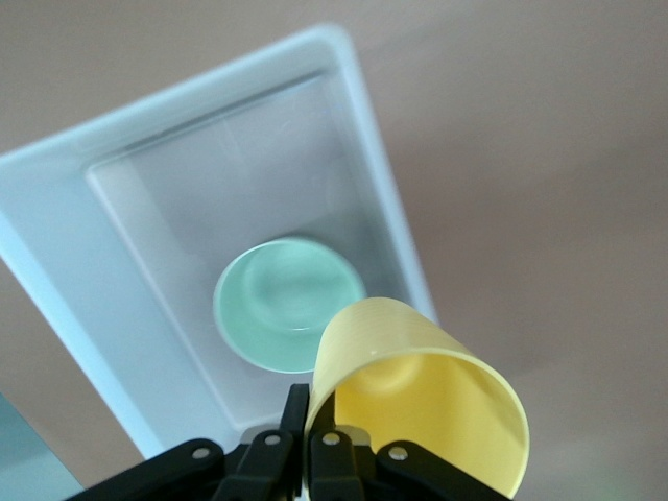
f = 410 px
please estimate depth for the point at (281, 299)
~37.3 cm.
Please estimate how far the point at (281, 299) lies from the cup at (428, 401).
~19.7 cm.
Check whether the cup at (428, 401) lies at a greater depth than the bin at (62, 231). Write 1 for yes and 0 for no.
0
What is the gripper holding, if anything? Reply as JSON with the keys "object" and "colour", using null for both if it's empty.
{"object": "cup", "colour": "yellow"}
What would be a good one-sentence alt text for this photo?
A black gripper holds a yellow cup beside a pale plastic bin with a mint green cup inside.
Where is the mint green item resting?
In the pale plastic bin
